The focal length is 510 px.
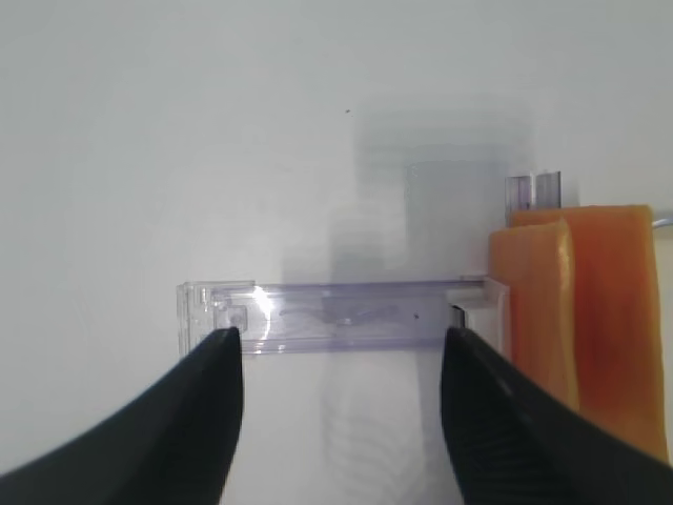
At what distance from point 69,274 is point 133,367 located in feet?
0.188

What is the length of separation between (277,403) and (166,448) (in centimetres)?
19.8

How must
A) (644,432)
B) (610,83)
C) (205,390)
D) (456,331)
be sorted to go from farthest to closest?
(610,83) → (644,432) → (456,331) → (205,390)

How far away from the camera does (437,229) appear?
0.845 ft

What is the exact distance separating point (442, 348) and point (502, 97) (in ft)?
0.421

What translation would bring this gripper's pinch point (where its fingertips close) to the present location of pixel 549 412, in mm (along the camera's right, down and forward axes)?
(32, 1, -40)

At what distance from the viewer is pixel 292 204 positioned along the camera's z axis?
0.259 m

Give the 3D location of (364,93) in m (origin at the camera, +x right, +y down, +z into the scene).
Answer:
(0.013, -0.068, 0.256)

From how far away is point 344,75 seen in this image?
0.841 feet

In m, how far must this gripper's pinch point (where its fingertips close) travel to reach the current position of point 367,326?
0.142

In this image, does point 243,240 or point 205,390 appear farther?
point 243,240

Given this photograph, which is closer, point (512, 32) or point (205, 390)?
point (205, 390)

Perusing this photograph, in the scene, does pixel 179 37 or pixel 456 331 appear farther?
pixel 179 37

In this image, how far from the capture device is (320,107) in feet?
0.844

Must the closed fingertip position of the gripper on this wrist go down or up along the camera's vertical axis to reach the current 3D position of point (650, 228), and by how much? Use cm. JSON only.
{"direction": "up", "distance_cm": 2.8}

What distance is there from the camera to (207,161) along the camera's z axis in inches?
10.24

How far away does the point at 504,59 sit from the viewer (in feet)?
0.831

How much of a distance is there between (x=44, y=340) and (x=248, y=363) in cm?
10.5

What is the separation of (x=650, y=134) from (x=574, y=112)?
38 mm

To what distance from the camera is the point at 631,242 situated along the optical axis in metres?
0.167

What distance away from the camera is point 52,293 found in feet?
0.868

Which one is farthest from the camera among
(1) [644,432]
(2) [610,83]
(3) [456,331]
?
(2) [610,83]

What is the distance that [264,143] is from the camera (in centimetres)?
25.9

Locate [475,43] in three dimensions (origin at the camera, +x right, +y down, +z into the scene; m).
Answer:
(0.067, -0.091, 0.253)

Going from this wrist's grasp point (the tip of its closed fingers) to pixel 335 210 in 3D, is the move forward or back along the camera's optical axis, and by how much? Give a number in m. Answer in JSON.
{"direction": "forward", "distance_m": 0.138}

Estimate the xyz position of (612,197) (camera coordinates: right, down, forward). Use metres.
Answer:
(0.135, -0.016, 0.255)

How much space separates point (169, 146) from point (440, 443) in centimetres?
20.2
